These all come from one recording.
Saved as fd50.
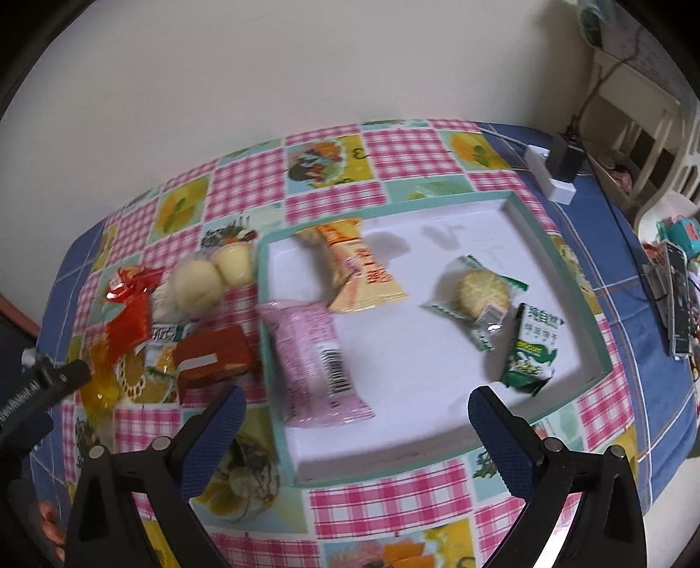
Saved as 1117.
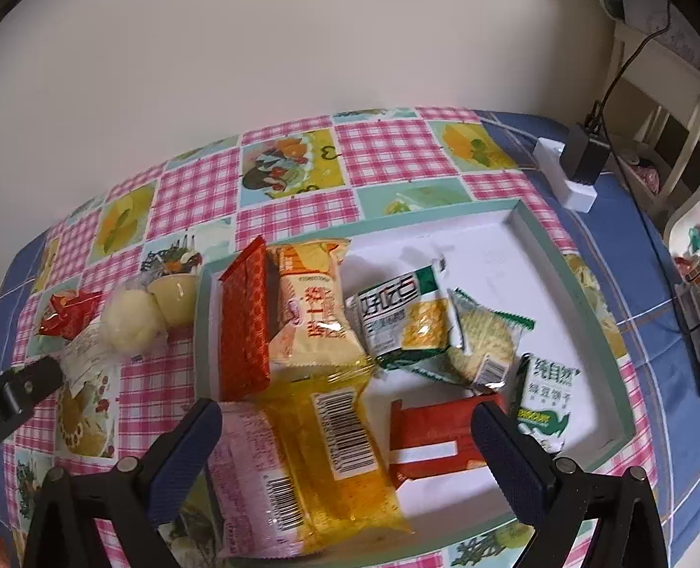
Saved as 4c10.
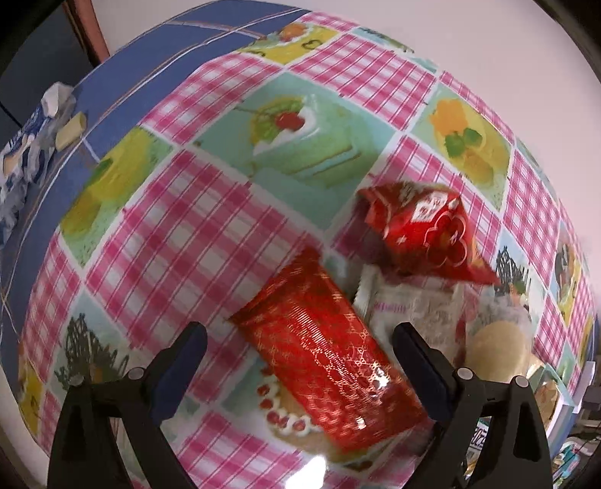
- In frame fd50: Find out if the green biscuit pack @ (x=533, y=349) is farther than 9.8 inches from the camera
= no
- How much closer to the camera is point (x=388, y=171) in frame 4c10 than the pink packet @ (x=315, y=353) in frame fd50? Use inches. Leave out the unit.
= 1.8
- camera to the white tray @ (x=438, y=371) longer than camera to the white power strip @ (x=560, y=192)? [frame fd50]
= no
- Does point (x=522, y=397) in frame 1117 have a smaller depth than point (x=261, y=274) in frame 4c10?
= no
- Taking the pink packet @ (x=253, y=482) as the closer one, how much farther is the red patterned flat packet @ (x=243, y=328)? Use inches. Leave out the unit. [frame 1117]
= 2.4
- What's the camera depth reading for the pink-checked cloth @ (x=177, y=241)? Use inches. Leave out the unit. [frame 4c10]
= 4.5
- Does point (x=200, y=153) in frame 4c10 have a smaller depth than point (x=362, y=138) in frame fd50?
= yes
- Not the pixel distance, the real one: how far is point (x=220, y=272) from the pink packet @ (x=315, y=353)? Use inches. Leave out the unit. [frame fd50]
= 5.7
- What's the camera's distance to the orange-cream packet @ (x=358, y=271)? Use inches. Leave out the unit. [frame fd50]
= 8.2
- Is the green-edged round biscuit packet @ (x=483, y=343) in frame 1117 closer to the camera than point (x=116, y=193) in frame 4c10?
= no
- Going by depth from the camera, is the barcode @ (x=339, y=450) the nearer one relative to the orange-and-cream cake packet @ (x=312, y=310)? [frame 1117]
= yes
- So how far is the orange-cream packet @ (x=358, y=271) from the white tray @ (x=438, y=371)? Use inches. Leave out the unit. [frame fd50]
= 4.1
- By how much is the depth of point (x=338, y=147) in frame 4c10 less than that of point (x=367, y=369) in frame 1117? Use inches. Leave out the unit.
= 1.7
